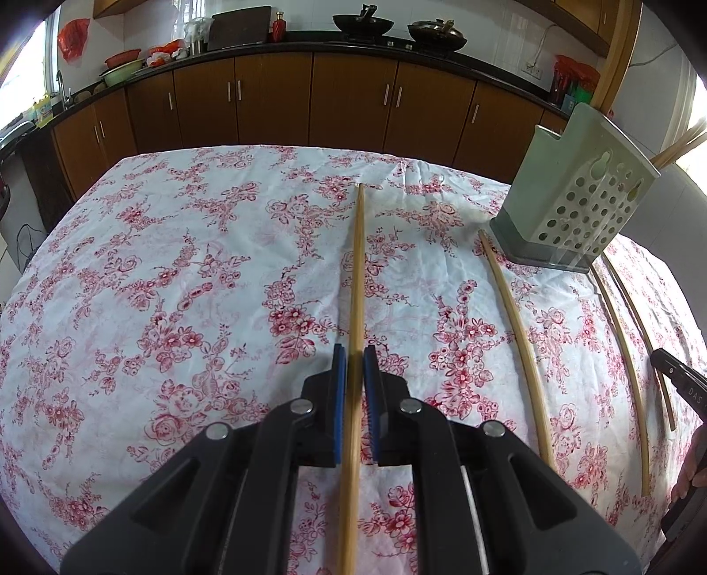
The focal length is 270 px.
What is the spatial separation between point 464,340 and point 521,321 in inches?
1.87

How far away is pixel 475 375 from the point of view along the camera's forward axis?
13.2 cm

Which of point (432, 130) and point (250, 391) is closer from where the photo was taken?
point (250, 391)

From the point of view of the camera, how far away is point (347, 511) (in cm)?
8.3

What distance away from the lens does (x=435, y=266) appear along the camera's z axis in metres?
0.180

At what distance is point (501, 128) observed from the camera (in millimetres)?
1061

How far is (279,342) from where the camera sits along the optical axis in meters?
0.132

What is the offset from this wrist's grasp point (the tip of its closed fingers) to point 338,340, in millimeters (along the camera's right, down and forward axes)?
(-7, -8, 7)

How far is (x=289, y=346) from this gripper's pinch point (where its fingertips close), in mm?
32

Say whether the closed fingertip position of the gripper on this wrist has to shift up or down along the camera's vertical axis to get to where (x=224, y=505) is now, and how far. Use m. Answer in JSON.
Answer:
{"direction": "down", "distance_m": 0.020}

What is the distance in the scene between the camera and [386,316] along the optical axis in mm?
150

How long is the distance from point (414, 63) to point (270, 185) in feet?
3.868

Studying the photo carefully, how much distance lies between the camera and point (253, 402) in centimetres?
11.1

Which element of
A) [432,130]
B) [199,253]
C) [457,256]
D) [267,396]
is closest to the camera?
[267,396]

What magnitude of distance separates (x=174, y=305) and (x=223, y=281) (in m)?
0.035

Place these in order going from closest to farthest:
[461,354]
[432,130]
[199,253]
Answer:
1. [461,354]
2. [199,253]
3. [432,130]

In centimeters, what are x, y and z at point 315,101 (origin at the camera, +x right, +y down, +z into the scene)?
(-17.1, -88.1, 105.2)

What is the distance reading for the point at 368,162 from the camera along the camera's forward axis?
27.0 centimetres

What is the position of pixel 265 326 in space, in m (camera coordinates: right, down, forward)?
(-0.045, 0.020, 0.137)

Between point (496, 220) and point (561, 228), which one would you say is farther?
point (496, 220)

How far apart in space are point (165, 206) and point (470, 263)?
26.0cm

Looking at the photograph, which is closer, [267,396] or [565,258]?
[267,396]

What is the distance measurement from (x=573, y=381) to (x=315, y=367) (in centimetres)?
17.0

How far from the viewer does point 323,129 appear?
1.171 metres

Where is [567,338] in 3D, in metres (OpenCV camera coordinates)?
(0.161, 0.037, 0.154)

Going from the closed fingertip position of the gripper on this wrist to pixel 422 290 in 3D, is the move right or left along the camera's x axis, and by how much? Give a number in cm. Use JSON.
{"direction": "right", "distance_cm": 4.4}

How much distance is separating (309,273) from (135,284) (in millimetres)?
123
